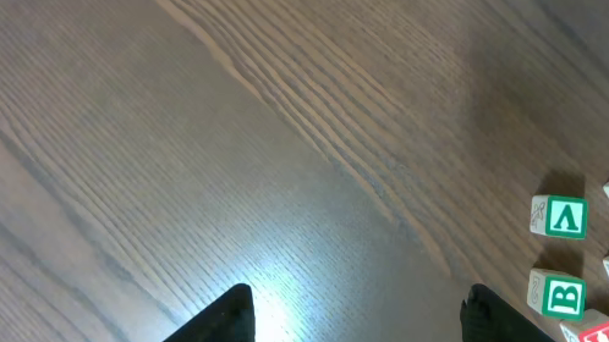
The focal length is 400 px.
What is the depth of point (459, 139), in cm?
33.6
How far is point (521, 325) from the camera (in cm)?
7.3
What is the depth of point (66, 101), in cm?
36.2
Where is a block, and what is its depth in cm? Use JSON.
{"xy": [557, 290], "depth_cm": 29.2}
